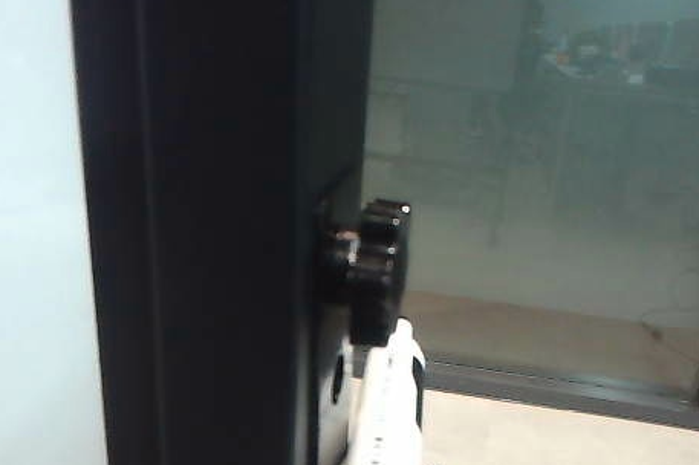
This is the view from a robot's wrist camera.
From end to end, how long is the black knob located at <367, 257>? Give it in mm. 21 mm
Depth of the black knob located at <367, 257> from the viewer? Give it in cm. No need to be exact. 10 cm
